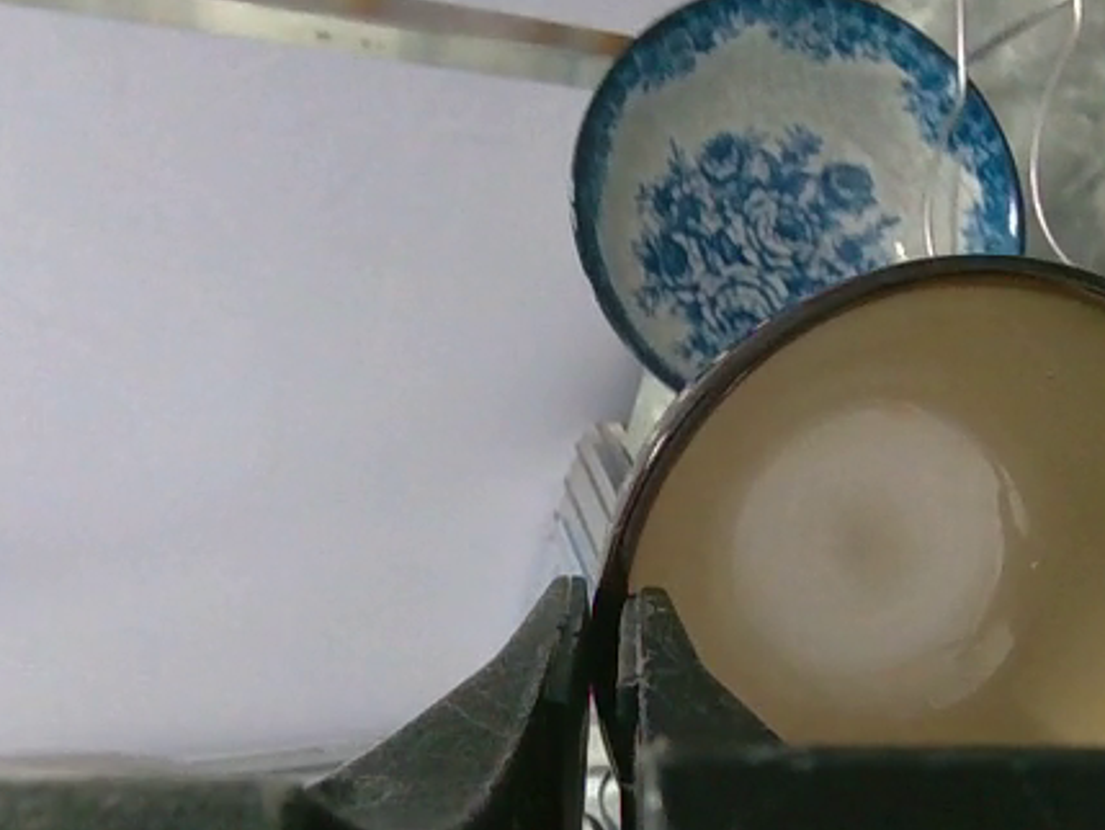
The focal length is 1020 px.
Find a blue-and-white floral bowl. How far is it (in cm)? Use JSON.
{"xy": [755, 166], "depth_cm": 29.5}
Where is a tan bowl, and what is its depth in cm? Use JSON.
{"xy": [974, 506], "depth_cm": 17.3}
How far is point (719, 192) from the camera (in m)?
0.29
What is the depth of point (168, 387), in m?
0.52
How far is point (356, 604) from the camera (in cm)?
65.8
